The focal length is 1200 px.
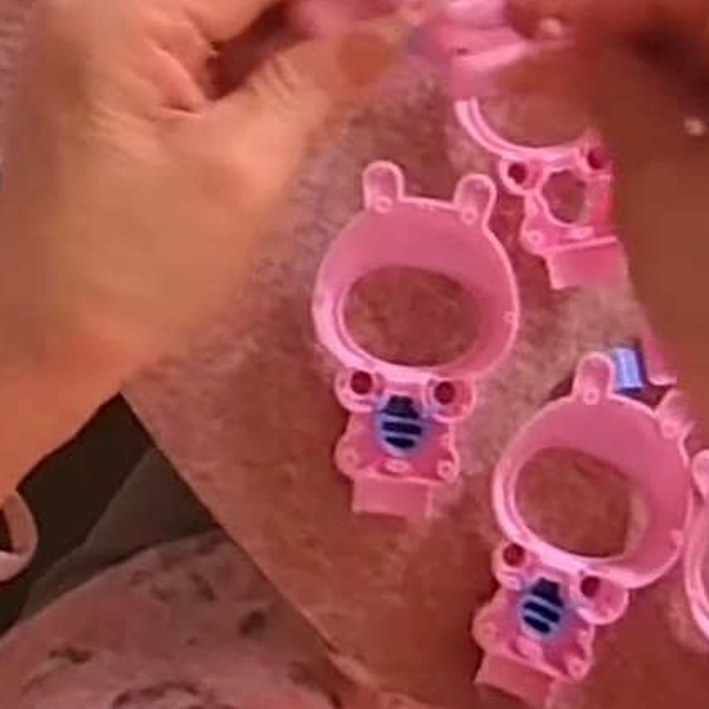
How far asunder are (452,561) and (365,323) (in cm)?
8.1

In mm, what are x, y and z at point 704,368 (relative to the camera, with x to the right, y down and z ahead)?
(84, 3, 281)

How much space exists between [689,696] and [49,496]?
18.03 inches

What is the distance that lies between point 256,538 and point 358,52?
0.557 feet

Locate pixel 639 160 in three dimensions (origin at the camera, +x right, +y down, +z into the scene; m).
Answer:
(0.066, -0.045, 0.272)

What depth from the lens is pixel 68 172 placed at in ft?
0.813

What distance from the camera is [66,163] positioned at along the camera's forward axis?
0.812ft

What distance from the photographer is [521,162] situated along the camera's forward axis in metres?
0.377

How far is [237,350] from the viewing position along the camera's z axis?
38.0cm

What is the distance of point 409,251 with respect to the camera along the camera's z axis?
36.4cm

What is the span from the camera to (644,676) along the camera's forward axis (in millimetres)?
384

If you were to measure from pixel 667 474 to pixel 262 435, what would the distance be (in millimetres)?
127

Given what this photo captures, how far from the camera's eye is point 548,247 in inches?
14.46

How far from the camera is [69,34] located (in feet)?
0.804

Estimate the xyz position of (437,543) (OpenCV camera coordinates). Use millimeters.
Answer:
(27, 60, 382)

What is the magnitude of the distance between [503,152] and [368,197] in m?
0.047

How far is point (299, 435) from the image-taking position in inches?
15.03
